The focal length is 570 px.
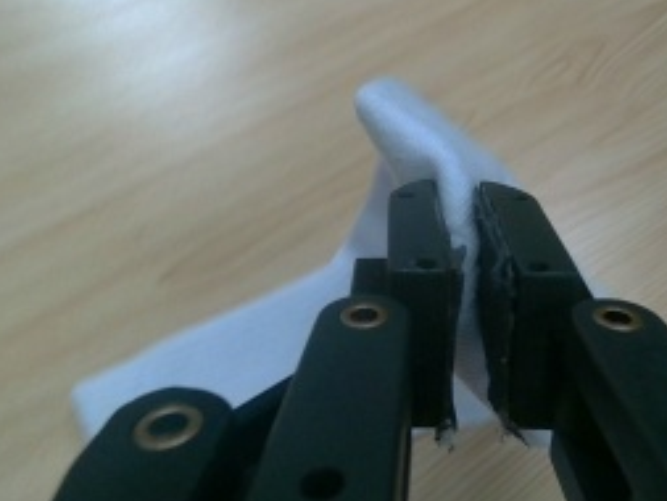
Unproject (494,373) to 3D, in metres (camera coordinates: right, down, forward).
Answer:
(0.026, 0.020, 0.089)

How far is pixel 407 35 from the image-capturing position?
0.306m

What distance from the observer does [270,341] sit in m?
0.216

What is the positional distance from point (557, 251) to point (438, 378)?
2.6 centimetres

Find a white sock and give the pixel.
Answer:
(420, 148)

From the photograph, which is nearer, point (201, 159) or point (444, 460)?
point (444, 460)

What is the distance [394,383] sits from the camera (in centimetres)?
6.4

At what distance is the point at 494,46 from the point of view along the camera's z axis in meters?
0.301

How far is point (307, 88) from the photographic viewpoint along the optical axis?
0.287 meters

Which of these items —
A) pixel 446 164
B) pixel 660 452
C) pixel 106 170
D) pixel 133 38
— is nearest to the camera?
pixel 660 452

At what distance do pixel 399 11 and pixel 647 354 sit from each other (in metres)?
0.293

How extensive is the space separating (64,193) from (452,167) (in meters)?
0.196

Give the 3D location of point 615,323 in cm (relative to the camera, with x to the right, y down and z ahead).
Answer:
(3.8, 1.0, 7.2)

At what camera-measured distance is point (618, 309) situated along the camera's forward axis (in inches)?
2.85

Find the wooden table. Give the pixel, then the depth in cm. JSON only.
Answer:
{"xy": [98, 127], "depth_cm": 27.7}

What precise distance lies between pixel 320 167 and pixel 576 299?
192 mm

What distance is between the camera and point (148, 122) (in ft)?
0.910

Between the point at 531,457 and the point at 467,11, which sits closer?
the point at 531,457

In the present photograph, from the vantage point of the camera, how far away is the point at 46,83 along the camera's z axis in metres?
0.292
